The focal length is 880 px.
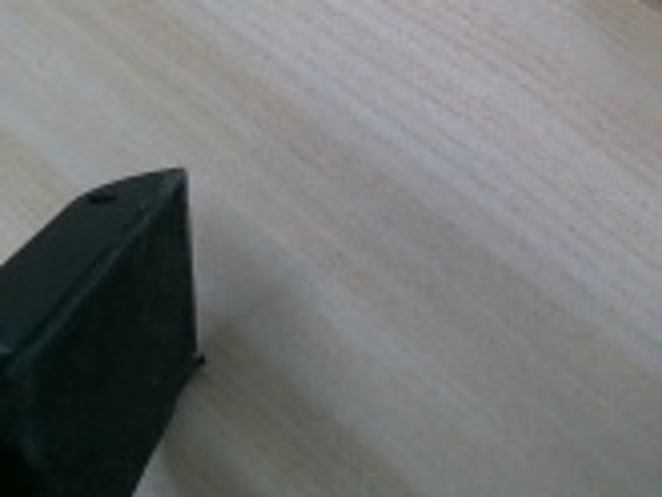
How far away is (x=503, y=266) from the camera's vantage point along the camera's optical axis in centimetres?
10.8

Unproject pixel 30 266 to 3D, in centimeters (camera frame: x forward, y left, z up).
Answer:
(6.9, 2.3, -0.1)

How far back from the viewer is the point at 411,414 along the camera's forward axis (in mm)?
102

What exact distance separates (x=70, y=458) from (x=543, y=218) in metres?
0.067

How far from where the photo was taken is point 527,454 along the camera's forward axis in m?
0.099

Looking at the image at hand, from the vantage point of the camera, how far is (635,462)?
9.7 cm

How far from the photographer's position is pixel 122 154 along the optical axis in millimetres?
120

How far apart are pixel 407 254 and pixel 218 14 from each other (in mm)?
48

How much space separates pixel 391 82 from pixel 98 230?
58mm

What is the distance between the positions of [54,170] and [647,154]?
79 millimetres

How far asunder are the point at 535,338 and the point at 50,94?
7.5cm

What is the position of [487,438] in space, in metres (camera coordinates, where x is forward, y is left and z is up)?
(0.100, -0.018, -0.021)

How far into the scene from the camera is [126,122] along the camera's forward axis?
0.122m

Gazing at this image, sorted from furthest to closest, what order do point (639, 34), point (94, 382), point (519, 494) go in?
point (639, 34) > point (519, 494) > point (94, 382)

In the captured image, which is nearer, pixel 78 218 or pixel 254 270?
pixel 78 218

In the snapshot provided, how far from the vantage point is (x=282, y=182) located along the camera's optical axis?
116 millimetres

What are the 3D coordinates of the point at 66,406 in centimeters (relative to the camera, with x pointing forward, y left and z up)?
(6.4, 1.8, -1.1)

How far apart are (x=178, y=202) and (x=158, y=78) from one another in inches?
1.83

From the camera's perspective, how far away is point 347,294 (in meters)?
0.109

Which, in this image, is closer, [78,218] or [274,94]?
[78,218]

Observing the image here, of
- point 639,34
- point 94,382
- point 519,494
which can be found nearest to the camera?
point 94,382

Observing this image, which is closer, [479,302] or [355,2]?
[479,302]

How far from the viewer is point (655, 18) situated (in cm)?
12.1
